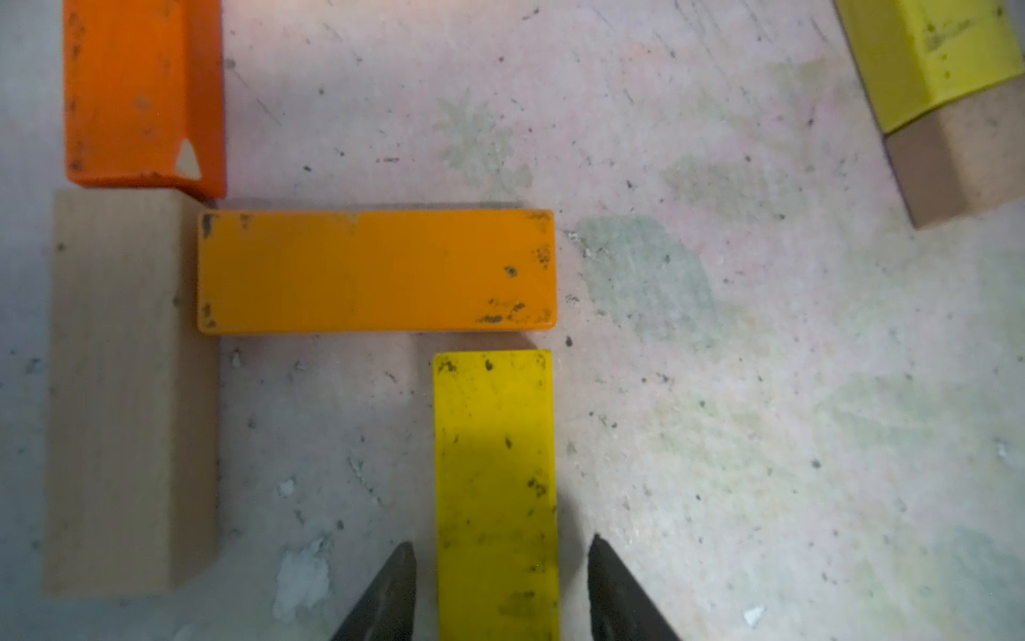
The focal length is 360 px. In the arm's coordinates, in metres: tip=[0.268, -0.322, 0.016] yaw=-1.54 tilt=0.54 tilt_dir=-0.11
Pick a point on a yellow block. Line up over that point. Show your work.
Yellow block: at (494, 471)
Spot straight below the gripper: (501, 545)
Gap right in the picture ≈ -0.003 m
Gap up in the picture ≈ 0.021 m
Picture right, in the arm's axes = (cos(yaw), sin(yaw)) = (cos(-1.54), sin(-1.54)) = (0.031, -1.000)
Picture up, in the arm's axes = (-sin(yaw), cos(yaw)) = (1.000, 0.031)
Move = gap right × picture right + gap up × picture up = -0.003 × (0.031, -1.000) + 0.021 × (1.000, 0.031) = (0.021, 0.004) m
New position = tip + move = (0.268, -0.322) + (0.021, 0.004) = (0.289, -0.318) m
Length of the move = √(0.021² + 0.004²) = 0.021 m
Lined up before moving (within 0.02 m)? 0.021 ≥ 0.02, so no
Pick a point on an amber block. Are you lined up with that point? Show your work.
Amber block: at (376, 273)
Spot straight below the gripper: (501, 545)
Gap right in the picture ≈ -0.031 m
Gap up in the picture ≈ 0.065 m
Picture right, in the arm's axes = (cos(yaw), sin(yaw)) = (cos(-1.54), sin(-1.54)) = (0.031, -1.000)
Picture up, in the arm's axes = (-sin(yaw), cos(yaw)) = (1.000, 0.031)
Move = gap right × picture right + gap up × picture up = -0.031 × (0.031, -1.000) + 0.065 × (1.000, 0.031) = (0.064, 0.033) m
New position = tip + move = (0.268, -0.322) + (0.064, 0.033) = (0.332, -0.289) m
Length of the move = √(0.064² + 0.033²) = 0.072 m
Lined up (within 0.02 m)? 0.072 ≥ 0.02, so no
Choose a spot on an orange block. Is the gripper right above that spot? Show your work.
Orange block: at (133, 93)
Spot straight below the gripper: (501, 545)
Gap right in the picture ≈ -0.087 m
Gap up in the picture ≈ 0.104 m
Picture right, in the arm's axes = (cos(yaw), sin(yaw)) = (cos(-1.54), sin(-1.54)) = (0.031, -1.000)
Picture up, in the arm's axes = (-sin(yaw), cos(yaw)) = (1.000, 0.031)
Move = gap right × picture right + gap up × picture up = -0.087 × (0.031, -1.000) + 0.104 × (1.000, 0.031) = (0.101, 0.090) m
New position = tip + move = (0.268, -0.322) + (0.101, 0.090) = (0.369, -0.232) m
Length of the move = √(0.101² + 0.090²) = 0.135 m
Lined up (within 0.02 m)? 0.135 ≥ 0.02, so no
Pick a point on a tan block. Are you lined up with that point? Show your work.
Tan block: at (119, 389)
Spot straight below the gripper: (501, 545)
Gap right in the picture ≈ -0.088 m
Gap up in the picture ≈ 0.040 m
Picture right, in the arm's axes = (cos(yaw), sin(yaw)) = (cos(-1.54), sin(-1.54)) = (0.031, -1.000)
Picture up, in the arm's axes = (-sin(yaw), cos(yaw)) = (1.000, 0.031)
Move = gap right × picture right + gap up × picture up = -0.088 × (0.031, -1.000) + 0.040 × (1.000, 0.031) = (0.037, 0.089) m
New position = tip + move = (0.268, -0.322) + (0.037, 0.089) = (0.305, -0.233) m
Length of the move = √(0.037² + 0.089²) = 0.096 m
Lined up (within 0.02 m)? 0.096 ≥ 0.02, so no
